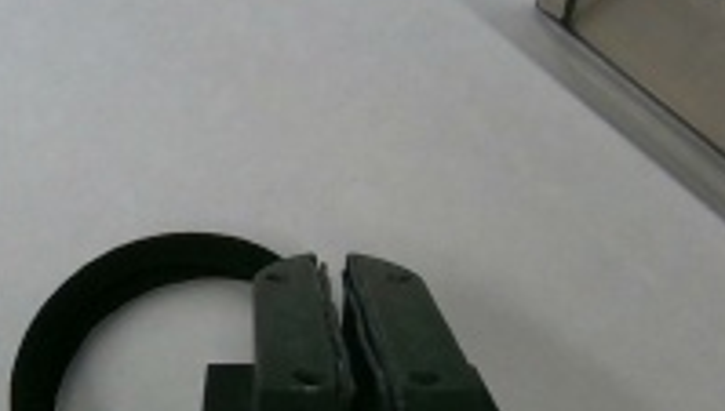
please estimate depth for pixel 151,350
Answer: 4.5 in
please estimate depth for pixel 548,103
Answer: 5.3 in
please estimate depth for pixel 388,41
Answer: 5.5 in
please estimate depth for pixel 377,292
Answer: 3.5 in
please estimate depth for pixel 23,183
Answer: 5.0 in
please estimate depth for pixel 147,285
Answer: 4.6 in
